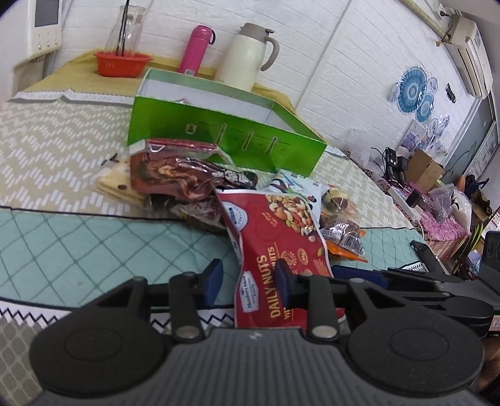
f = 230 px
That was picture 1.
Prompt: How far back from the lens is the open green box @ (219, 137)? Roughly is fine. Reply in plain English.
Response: About 28 centimetres.

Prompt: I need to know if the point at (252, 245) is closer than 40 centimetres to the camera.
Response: yes

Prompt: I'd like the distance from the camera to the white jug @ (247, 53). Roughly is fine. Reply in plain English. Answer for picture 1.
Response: I'd say 60 centimetres.

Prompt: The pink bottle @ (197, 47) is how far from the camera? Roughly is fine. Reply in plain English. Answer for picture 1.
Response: Somewhere near 57 centimetres.

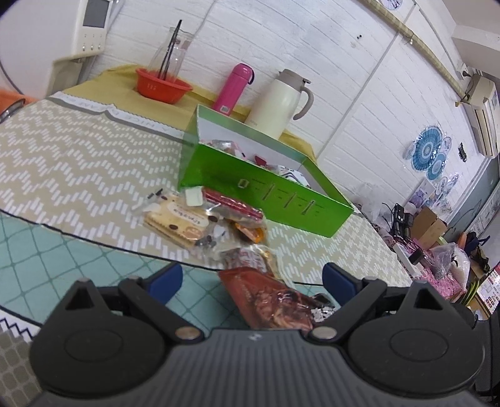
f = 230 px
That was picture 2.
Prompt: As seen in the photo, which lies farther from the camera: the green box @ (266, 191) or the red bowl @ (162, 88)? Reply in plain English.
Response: The red bowl is the more distant one.

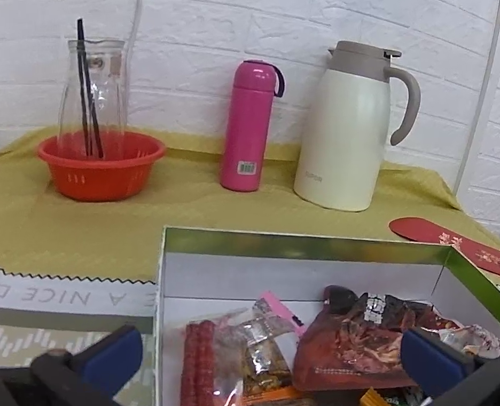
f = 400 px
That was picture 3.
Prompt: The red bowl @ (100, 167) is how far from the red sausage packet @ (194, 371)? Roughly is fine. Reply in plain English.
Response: 32 centimetres

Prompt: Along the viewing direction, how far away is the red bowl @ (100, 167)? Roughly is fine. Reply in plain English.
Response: Maybe 46 centimetres.

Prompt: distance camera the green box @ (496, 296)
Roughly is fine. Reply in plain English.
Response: About 29 centimetres from the camera.

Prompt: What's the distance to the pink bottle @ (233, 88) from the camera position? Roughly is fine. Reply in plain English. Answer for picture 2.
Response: 67 centimetres, roughly.

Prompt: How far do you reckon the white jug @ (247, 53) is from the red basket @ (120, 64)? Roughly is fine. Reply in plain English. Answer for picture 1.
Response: Just about 38 centimetres.

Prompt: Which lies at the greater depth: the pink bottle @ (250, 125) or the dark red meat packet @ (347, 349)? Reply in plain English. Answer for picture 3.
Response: It would be the pink bottle.

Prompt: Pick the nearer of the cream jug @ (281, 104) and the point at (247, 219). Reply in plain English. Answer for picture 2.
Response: It looks like the point at (247, 219) is nearer.

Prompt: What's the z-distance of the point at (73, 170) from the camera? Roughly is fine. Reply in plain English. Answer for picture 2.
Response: 20 centimetres from the camera.

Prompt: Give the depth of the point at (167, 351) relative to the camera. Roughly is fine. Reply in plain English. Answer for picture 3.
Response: Close to 27 centimetres.

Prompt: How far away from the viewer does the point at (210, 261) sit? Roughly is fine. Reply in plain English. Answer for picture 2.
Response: Around 22 centimetres.

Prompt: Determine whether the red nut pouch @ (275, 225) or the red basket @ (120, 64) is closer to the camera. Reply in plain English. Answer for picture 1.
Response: Looks like the red nut pouch.

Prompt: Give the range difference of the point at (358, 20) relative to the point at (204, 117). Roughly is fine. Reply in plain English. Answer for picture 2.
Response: Roughly 21 centimetres farther from the camera.

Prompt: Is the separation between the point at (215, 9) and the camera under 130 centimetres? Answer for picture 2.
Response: yes

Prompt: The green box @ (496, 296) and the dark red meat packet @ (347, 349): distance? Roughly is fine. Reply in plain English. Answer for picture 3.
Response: Estimated: 16 centimetres.

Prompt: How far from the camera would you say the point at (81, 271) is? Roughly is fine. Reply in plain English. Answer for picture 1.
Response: I'd say 12 centimetres.

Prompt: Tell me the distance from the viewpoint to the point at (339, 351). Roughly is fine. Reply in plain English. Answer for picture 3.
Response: Roughly 24 centimetres.

